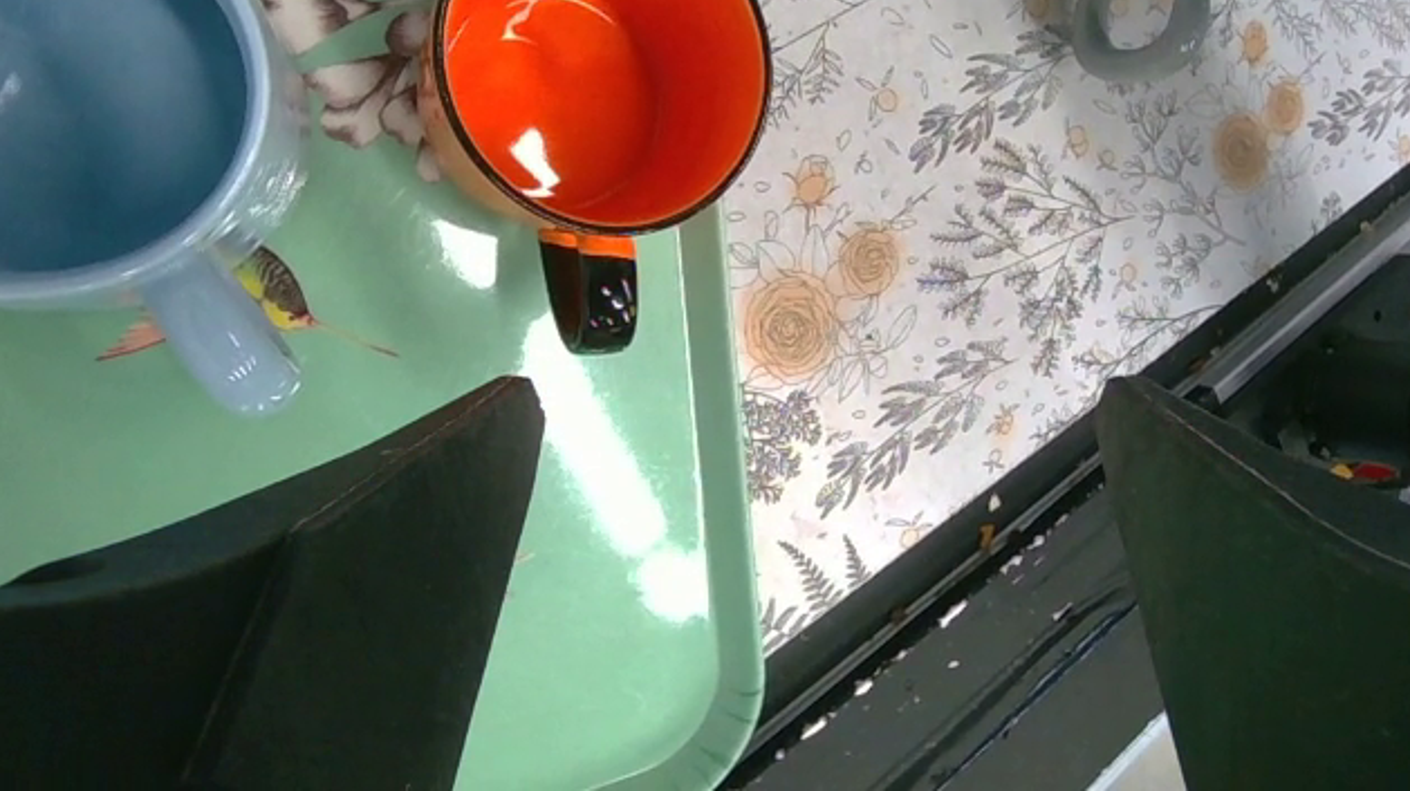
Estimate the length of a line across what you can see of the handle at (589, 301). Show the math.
Real size ≈ 3.1 cm
Edges: (589, 236), (589, 352)
Size in the image = 352 - 236 = 116 px
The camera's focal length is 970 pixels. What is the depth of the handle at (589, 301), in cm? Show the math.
Distance from the camera = focal length * real size / size in the image = 970 * 3.1 / 116 = 25.9 cm
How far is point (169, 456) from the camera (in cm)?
27.3
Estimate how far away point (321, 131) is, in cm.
29.0
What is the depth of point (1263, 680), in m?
0.09
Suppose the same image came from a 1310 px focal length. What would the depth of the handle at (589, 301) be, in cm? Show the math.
Distance from the camera = focal length * real size / size in the image = 1310 * 3.1 / 116 = 35.0 cm
